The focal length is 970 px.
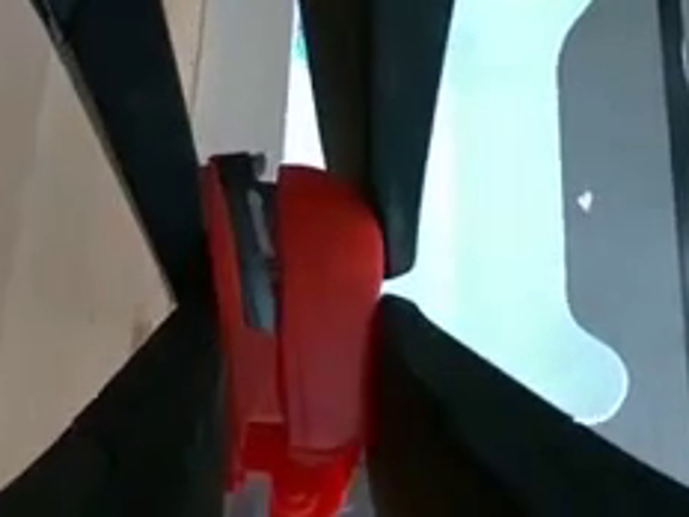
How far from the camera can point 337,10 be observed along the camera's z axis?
0.116 meters

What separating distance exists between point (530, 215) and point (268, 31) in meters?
0.134

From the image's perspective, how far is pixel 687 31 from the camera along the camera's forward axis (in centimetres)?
214.1

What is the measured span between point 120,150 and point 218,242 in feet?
0.050

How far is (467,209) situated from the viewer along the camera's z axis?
403 millimetres

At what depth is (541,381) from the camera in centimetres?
34.6

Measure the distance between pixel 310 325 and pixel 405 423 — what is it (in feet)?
0.066

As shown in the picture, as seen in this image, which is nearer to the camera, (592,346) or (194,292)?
(194,292)

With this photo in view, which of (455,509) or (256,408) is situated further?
(256,408)

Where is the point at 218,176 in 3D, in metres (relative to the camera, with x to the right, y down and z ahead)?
(-0.015, -0.010, 0.113)

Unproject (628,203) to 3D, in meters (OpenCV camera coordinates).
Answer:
(0.522, -0.108, 1.892)

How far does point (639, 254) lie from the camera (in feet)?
6.154

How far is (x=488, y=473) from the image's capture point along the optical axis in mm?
71

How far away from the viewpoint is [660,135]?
6.573 feet

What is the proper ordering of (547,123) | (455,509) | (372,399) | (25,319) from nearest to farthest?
(455,509) → (372,399) → (25,319) → (547,123)

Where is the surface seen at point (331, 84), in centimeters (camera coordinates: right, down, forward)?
(-0.2, -2.2, 12.0)

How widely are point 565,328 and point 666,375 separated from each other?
5.170 feet

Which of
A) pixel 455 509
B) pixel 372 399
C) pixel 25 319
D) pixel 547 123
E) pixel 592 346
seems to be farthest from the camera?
pixel 547 123

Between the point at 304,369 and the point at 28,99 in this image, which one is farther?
the point at 28,99

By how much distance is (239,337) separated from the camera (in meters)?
0.102

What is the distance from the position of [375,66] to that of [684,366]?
188.5 centimetres

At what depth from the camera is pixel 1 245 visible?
11.81 inches
